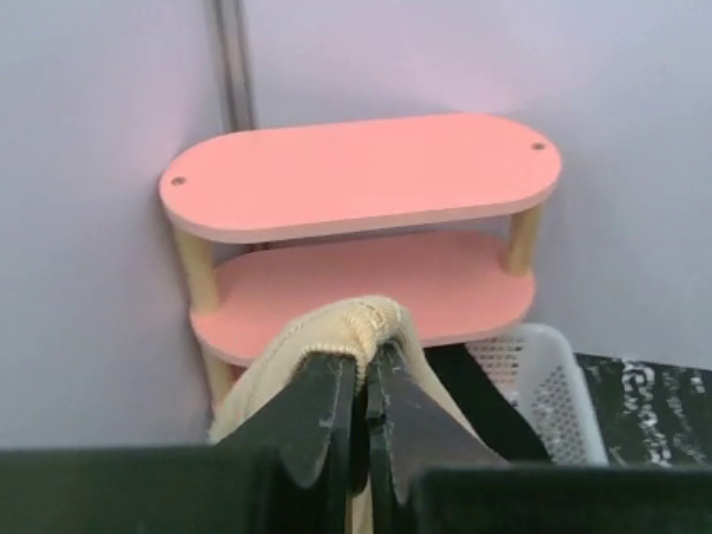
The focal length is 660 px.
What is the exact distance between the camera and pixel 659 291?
83.2cm

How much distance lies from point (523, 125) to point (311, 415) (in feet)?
2.144

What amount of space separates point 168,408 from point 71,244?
271 mm

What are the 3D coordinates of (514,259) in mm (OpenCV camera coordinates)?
(182, -9, 746)

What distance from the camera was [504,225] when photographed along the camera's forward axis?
2.718 feet

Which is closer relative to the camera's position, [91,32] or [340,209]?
[91,32]

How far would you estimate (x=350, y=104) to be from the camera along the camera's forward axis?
742 millimetres

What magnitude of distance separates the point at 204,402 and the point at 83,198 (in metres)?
0.372

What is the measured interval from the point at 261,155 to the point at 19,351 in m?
0.296

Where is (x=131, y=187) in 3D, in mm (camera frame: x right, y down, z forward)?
(-194, -69, 571)

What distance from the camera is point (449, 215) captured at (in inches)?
23.55

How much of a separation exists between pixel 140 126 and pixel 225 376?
0.336 m

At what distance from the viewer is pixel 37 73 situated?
432mm

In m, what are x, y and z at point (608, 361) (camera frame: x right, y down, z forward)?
(0.354, 0.133, 0.908)

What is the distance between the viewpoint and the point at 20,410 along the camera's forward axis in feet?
1.527

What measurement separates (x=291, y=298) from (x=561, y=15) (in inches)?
15.98

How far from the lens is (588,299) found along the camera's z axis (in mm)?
866

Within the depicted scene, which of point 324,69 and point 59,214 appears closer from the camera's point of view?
point 59,214

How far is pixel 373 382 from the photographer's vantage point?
0.106m

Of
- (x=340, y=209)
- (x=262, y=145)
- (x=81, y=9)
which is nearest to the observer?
(x=81, y=9)

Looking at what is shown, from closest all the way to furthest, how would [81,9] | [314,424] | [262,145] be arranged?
[314,424] < [81,9] < [262,145]

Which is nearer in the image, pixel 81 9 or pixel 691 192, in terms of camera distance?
pixel 81 9

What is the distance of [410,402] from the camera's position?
97mm
